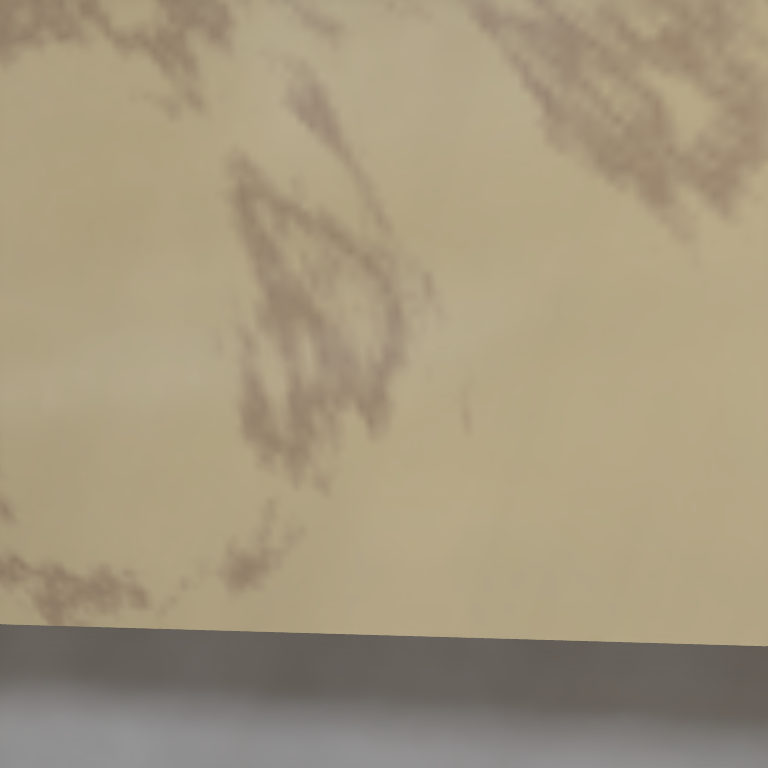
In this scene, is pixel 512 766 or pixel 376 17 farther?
pixel 512 766

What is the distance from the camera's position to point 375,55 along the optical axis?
291mm

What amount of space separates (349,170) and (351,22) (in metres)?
0.061

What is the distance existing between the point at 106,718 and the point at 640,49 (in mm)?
1078

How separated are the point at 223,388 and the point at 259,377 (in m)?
0.021

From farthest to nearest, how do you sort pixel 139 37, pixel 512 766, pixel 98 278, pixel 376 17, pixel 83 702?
pixel 83 702 > pixel 512 766 > pixel 98 278 > pixel 139 37 > pixel 376 17

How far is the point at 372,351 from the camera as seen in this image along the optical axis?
31.4 cm

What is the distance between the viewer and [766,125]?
259 millimetres

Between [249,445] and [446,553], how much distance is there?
11.0 centimetres

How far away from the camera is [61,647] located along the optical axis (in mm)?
988

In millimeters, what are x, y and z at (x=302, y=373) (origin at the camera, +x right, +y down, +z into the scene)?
(-39, -5, 324)

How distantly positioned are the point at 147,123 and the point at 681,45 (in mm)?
236

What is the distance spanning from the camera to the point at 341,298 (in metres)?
0.313

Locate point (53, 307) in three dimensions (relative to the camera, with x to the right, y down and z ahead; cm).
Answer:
(-17.2, -4.0, 35.3)

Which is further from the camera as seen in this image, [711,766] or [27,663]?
[27,663]

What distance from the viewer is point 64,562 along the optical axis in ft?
1.245

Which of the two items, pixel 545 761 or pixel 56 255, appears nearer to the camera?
pixel 56 255

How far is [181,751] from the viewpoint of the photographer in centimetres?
96.4

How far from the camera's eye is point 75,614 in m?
0.384

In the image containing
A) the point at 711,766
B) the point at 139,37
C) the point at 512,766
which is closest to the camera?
the point at 139,37

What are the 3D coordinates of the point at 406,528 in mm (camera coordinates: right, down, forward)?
(11, 69, 324)

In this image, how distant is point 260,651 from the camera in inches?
35.54

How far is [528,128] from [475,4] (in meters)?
0.055
